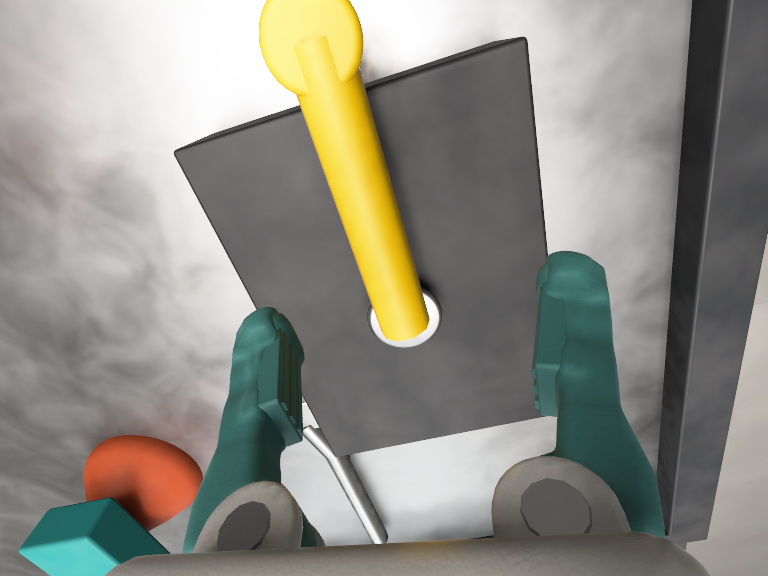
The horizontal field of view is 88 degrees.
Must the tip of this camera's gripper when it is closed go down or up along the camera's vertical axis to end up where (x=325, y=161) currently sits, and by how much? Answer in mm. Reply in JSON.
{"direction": "up", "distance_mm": 56}

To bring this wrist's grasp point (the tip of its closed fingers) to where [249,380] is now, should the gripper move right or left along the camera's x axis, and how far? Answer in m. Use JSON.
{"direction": "left", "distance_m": 0.043}

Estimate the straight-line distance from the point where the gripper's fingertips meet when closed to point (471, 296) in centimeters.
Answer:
10.4

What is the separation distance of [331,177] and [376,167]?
0.019 metres

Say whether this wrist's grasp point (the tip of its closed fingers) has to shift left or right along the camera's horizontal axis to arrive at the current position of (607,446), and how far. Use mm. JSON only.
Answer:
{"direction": "right", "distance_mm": 28}

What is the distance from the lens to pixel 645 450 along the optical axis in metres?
0.356

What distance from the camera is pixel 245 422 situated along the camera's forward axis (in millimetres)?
91

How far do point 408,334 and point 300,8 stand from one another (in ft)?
0.448

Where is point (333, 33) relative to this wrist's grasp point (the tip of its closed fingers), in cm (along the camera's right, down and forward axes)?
(-2.5, -9.2, 1.2)

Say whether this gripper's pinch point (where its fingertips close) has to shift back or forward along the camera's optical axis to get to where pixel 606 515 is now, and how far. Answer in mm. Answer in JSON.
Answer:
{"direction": "back", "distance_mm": 68}

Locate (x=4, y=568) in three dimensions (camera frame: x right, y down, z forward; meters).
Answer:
(-0.433, 0.320, 0.456)

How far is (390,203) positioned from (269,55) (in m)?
0.068

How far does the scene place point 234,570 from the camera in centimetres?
4.8

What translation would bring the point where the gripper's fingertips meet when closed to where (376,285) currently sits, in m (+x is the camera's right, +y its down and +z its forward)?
(-0.011, -0.008, 0.060)

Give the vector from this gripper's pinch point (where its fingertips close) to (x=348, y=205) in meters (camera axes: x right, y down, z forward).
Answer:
(-0.022, -0.040, 0.041)

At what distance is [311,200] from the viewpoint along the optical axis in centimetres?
19.2

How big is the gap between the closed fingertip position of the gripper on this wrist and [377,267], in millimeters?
57

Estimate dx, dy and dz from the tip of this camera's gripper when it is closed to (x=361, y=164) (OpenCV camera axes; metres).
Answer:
(-0.017, -0.054, 0.032)

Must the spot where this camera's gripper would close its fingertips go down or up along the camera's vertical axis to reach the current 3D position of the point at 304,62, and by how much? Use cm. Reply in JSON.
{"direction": "up", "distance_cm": 8.4}

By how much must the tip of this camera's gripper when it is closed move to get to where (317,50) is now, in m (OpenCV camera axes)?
(-0.030, -0.087, 0.013)
